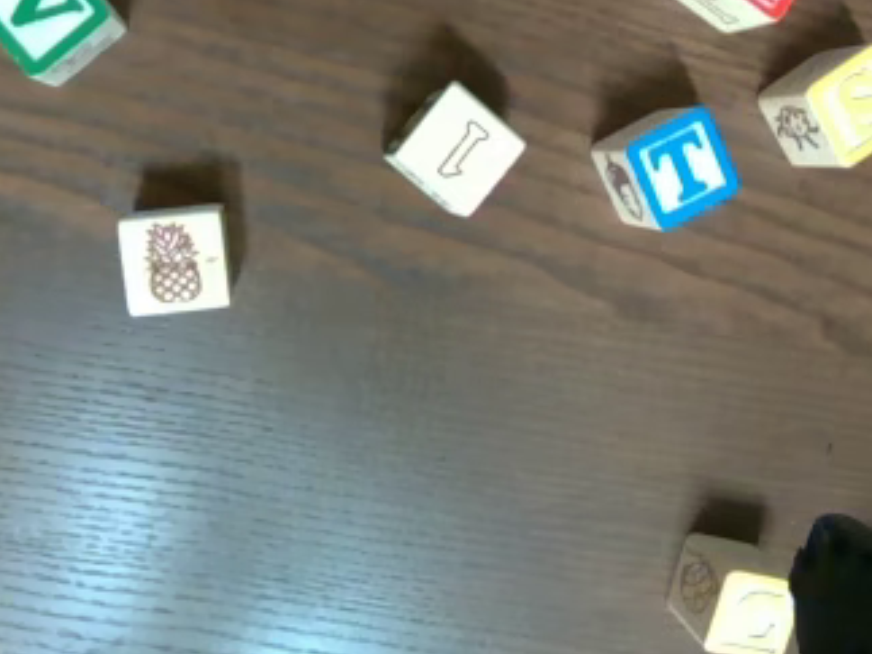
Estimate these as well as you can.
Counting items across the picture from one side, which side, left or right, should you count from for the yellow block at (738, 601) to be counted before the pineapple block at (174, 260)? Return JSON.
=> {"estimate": "right"}
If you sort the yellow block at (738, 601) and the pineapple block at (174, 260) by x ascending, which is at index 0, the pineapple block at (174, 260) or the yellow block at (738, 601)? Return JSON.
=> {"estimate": "the pineapple block"}
